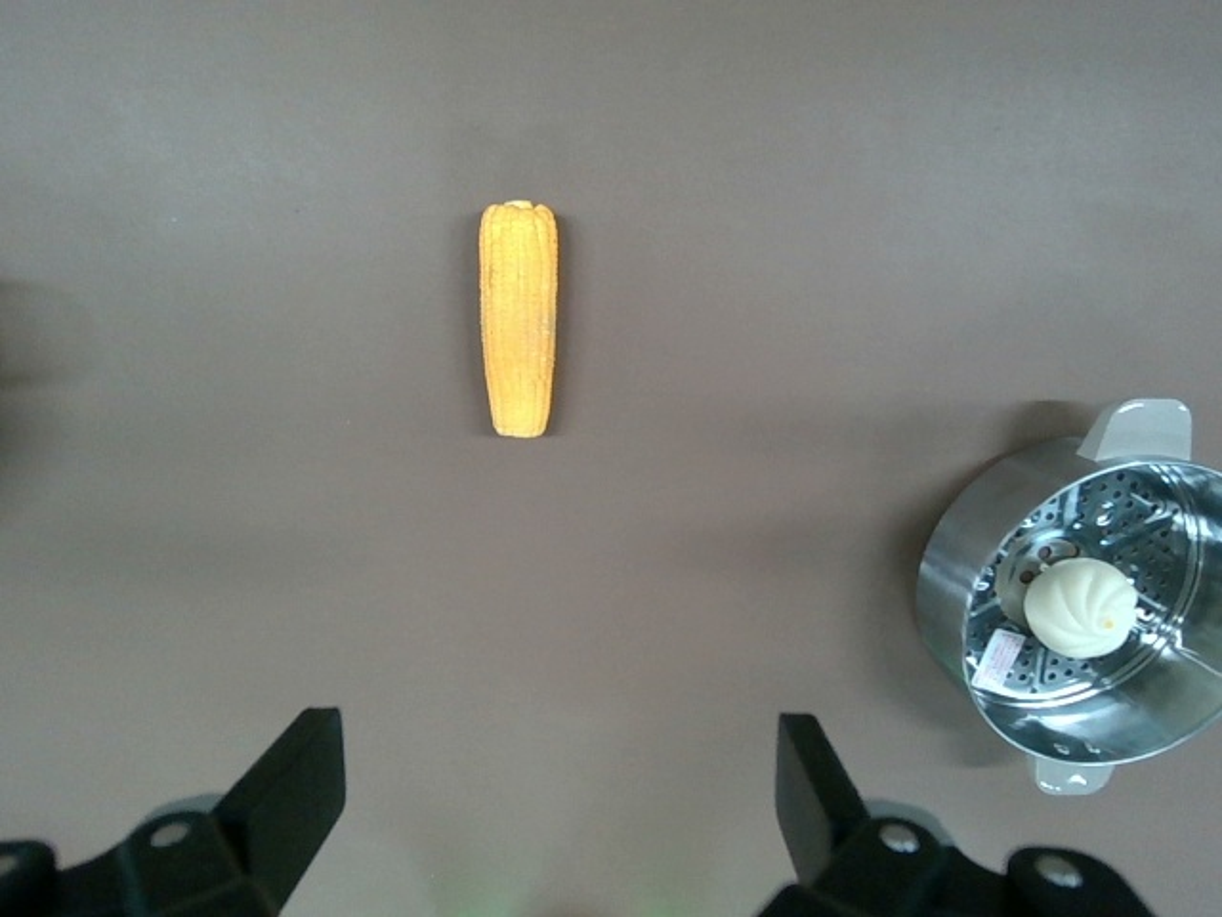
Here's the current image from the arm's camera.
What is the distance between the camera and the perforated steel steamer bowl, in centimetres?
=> 57.1 cm
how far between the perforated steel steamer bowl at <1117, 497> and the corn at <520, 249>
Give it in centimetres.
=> 49.1 cm
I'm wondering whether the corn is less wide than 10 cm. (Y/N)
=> Y
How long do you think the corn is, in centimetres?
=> 15.2 cm
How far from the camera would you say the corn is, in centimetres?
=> 46.4 cm
